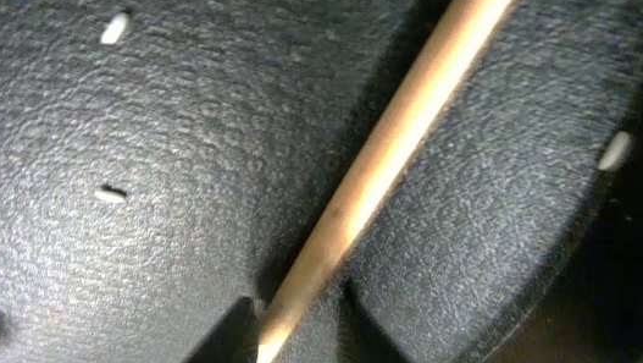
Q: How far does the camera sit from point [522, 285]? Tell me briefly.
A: The range from the camera to point [522, 285] is 87 millimeters.
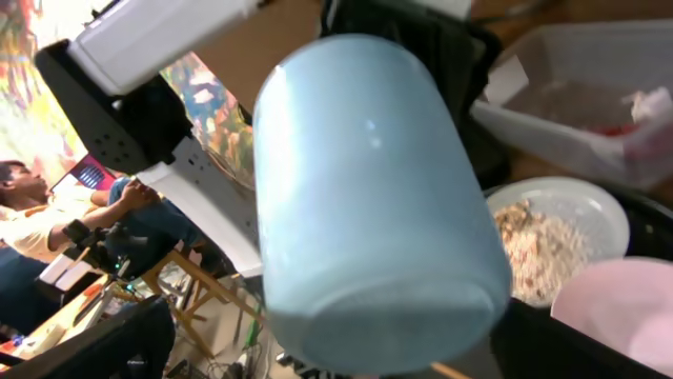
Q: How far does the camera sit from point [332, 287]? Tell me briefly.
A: The range from the camera to point [332, 287] is 69 millimeters.
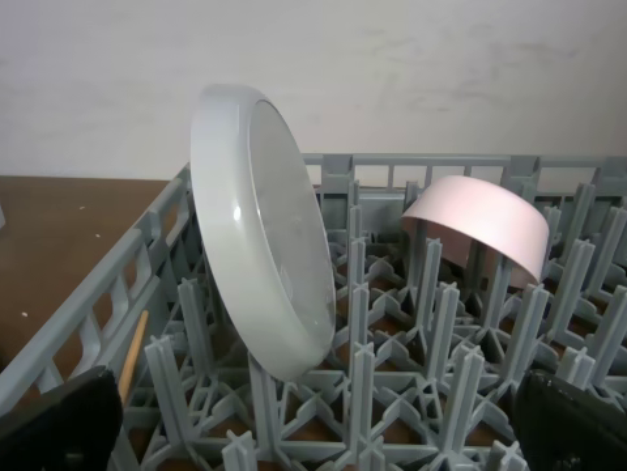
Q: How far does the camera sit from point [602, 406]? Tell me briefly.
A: The range from the camera to point [602, 406] is 73 millimeters.
